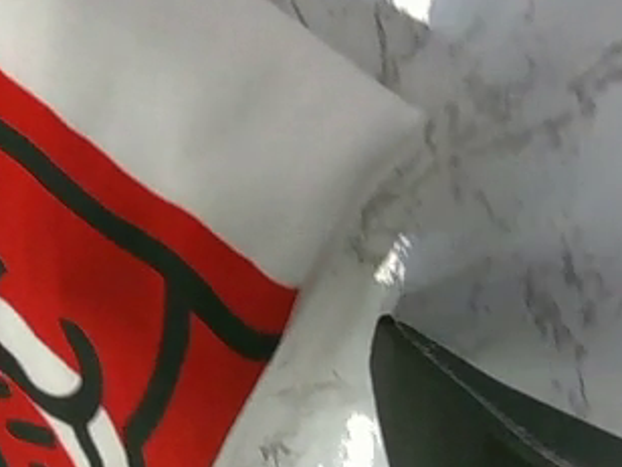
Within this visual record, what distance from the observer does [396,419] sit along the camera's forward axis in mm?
139

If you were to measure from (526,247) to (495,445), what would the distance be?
0.048 metres

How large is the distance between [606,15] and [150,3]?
0.071 metres

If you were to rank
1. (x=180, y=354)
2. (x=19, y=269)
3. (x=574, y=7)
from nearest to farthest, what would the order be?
(x=574, y=7) → (x=180, y=354) → (x=19, y=269)

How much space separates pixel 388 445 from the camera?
0.475 ft

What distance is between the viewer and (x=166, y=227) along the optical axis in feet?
0.426

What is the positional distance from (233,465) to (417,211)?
3.44 inches

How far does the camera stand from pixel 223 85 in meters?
0.127

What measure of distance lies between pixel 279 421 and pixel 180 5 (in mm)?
95

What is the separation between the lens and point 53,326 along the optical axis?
0.525ft

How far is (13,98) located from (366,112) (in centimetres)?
6.5

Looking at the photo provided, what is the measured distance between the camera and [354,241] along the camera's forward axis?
151mm

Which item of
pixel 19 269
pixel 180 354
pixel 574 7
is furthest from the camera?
pixel 19 269

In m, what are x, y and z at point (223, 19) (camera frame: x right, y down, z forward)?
(-0.015, -0.036, 0.132)

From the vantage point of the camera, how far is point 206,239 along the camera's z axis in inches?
4.98

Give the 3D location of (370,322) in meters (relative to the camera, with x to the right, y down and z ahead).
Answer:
(0.011, 0.017, 0.156)

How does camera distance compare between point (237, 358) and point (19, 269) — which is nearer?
point (237, 358)

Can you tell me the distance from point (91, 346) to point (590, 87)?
10.0 centimetres

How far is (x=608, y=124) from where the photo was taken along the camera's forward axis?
122 millimetres

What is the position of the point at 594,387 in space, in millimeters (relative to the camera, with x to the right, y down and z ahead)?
(47, 26, 140)

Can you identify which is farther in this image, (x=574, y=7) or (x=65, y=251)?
(x=65, y=251)

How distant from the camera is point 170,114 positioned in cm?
12.6

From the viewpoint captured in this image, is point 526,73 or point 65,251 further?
point 65,251
